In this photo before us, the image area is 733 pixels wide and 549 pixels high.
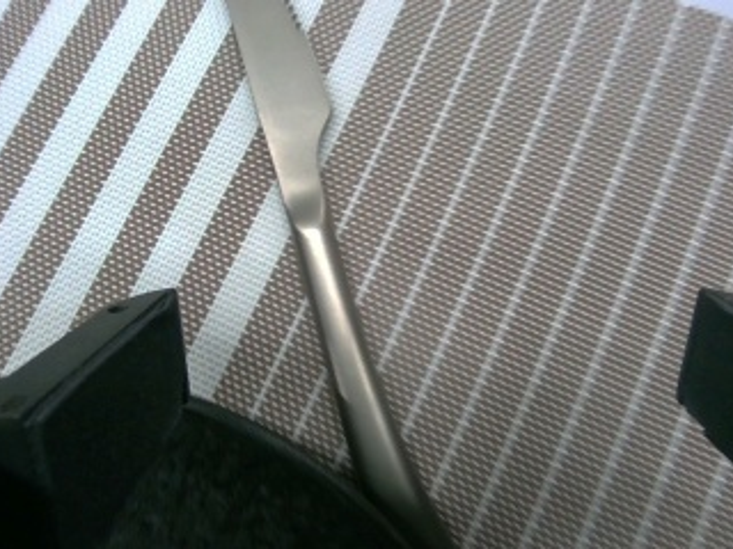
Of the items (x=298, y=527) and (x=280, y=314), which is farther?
(x=280, y=314)

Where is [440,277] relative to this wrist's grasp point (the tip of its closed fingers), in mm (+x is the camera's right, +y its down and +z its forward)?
(7, -5, 22)

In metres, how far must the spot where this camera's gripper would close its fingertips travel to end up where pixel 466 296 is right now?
0.025

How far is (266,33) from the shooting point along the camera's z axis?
0.488ft

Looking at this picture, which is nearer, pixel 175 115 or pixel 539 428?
pixel 539 428

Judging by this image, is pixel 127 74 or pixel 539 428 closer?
pixel 539 428

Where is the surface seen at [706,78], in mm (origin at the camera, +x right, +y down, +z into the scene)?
(97, -56, 137)

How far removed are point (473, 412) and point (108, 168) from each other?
0.405 ft

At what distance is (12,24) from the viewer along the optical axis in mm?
156

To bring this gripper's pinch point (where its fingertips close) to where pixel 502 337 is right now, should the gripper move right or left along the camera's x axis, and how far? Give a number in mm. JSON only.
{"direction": "right", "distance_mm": 23}

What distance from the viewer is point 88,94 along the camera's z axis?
150 mm

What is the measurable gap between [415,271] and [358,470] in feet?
0.175

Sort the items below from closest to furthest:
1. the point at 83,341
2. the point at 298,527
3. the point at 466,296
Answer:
the point at 83,341 < the point at 298,527 < the point at 466,296

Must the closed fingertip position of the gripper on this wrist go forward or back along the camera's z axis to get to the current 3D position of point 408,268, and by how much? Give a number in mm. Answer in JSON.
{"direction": "forward", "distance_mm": 23}

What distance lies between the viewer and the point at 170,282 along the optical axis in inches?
5.50

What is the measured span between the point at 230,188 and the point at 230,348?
45 mm

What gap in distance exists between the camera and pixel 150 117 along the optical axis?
14.8cm

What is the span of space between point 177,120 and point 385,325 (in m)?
0.085

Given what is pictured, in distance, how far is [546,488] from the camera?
12.5 cm

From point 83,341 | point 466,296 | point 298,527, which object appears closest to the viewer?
point 83,341

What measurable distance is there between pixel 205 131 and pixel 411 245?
0.225 ft

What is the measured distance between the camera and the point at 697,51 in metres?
0.139

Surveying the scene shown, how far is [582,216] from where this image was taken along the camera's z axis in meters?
0.134

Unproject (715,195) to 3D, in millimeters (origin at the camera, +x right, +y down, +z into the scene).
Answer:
(96, -22, 133)

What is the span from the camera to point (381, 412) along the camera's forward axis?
0.419 ft

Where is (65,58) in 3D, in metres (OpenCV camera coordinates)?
(-0.091, -0.066, 0.153)

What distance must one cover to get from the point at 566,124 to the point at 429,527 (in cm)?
11.4
